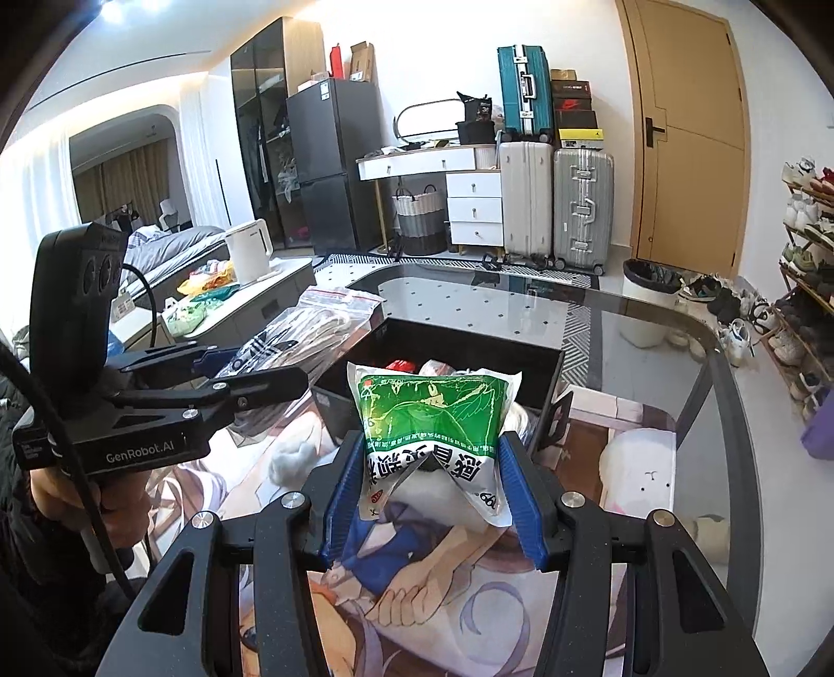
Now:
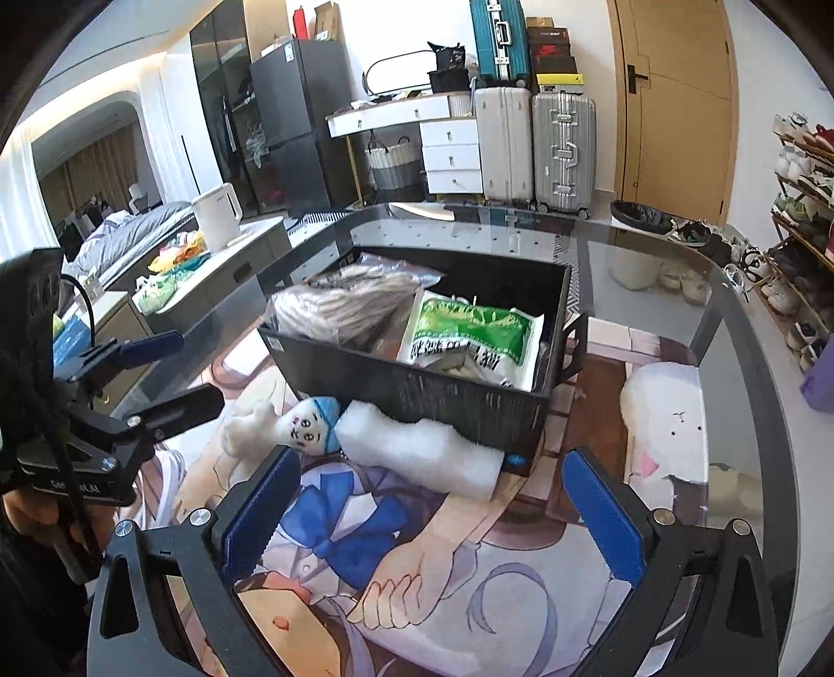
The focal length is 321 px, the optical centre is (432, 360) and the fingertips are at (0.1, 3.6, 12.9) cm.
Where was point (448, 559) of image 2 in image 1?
[449, 575]
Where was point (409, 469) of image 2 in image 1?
[422, 505]
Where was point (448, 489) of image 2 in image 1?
[452, 522]
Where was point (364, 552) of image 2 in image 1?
[383, 566]
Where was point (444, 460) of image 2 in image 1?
[452, 499]
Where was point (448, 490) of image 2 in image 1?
[452, 524]
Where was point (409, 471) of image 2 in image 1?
[423, 506]
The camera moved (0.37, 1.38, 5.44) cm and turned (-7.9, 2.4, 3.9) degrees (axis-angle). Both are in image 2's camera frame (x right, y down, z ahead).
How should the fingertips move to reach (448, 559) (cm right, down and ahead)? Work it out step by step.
In image 1: (449, 575)
Lens distortion: too large to triangulate
Depth ≈ 14.2 cm
Right of the camera ≈ 0.8 cm
Down from the camera ≈ 10.3 cm
Offset = (right, down, depth) − fingertips = (0.8, 10.3, 14.2) − (0.1, 3.6, 12.9) = (0.7, 6.7, 1.3) cm
Would closing now pinch that exact spot? no
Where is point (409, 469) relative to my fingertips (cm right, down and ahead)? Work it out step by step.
In image 1: (422, 505)
Lens distortion: too large to triangulate
Depth ≈ 16.0 cm
Right of the camera ≈ -1.2 cm
Down from the camera ≈ 5.7 cm
Offset = (right, down, depth) − fingertips = (-1.2, 5.7, 16.0) − (0.1, 3.6, 12.9) = (-1.3, 2.1, 3.1) cm
Would closing now pinch that exact spot? no
